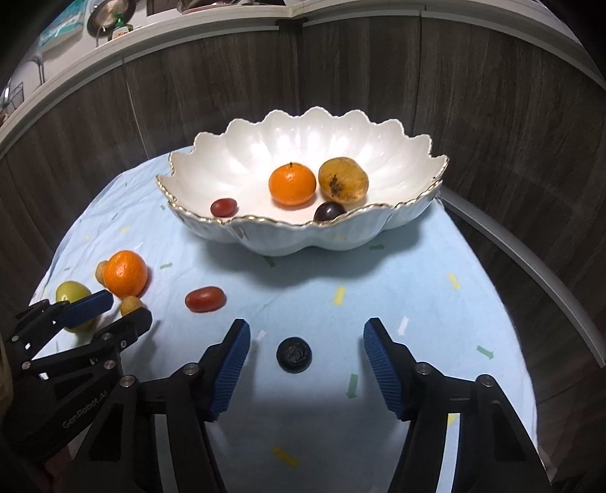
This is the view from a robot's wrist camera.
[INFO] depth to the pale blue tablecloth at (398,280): 17 cm
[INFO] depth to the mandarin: 21 cm
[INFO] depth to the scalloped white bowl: 13 cm
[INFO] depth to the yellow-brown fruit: 20 cm
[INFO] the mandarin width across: 4 cm
